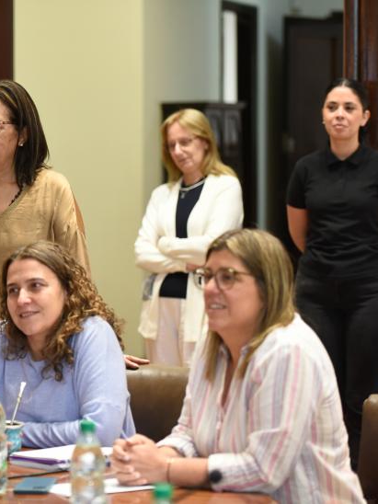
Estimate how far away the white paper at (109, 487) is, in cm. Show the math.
Edge pixels: (49, 493), (151, 485)
True size across the view: about 21.5 cm
Apparent size = sqrt((151 - 49)^2 + (493 - 485)^2) = 102 px
Focal length: about 1760 px
Distance from the camera = focal length * true size / apparent size = 1760 * 21.5 / 102 = 371.0 cm
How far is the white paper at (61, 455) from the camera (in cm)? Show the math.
Edge pixels: (10, 462), (112, 450)
True size across the view: about 24.0 cm
Apparent size = sqrt((112 - 10)^2 + (462 - 450)^2) = 103 px
Distance from the camera = focal length * true size / apparent size = 1760 * 24.0 / 103 = 410.1 cm
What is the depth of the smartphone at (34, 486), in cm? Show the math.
Edge pixels: (14, 485), (54, 485)
True size across the view: about 8.3 cm
Apparent size = 54 - 14 = 40 px
Distance from the camera = focal length * true size / apparent size = 1760 * 8.3 / 40 = 365.2 cm
